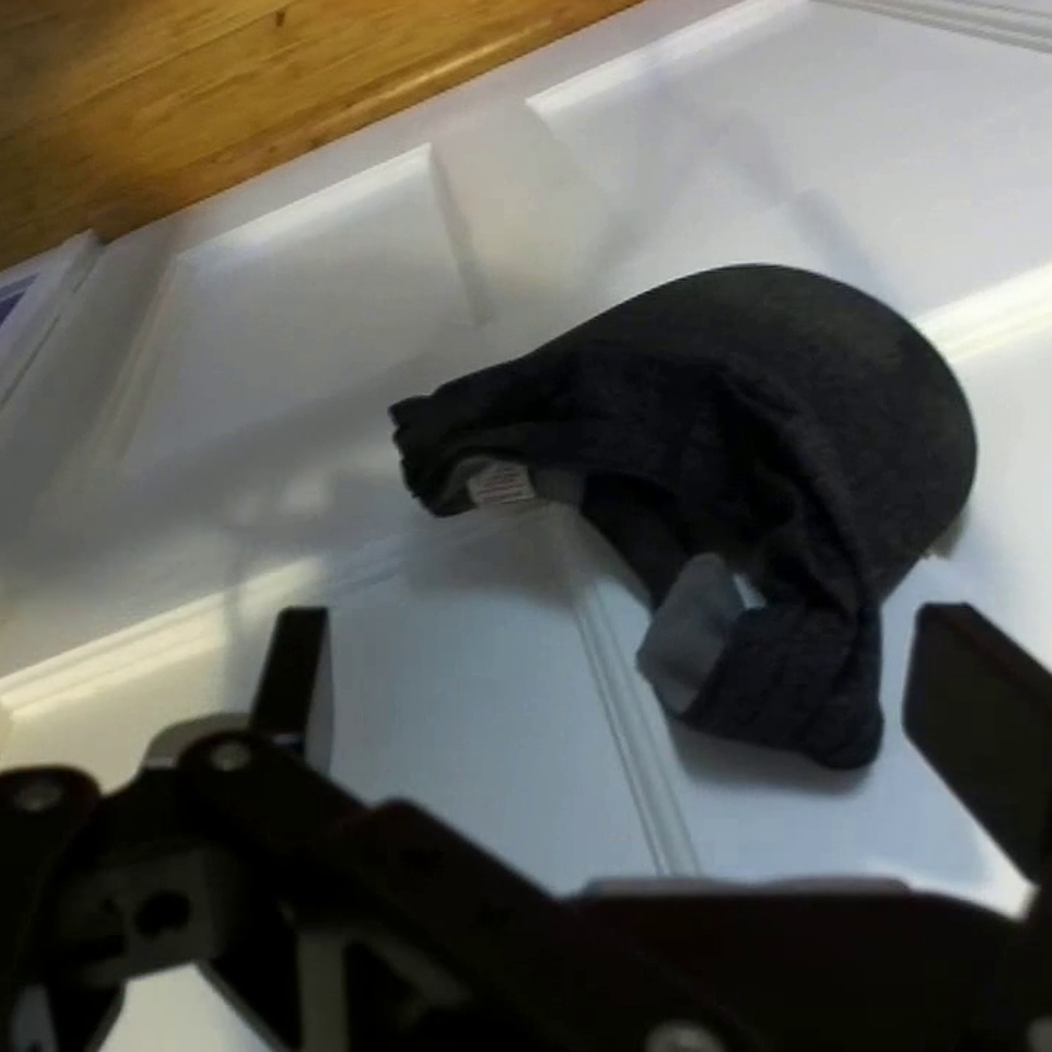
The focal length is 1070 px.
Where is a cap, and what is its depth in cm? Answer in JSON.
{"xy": [778, 417], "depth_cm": 32.1}
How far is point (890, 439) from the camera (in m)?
0.33
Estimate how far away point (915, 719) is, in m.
0.16
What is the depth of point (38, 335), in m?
1.06
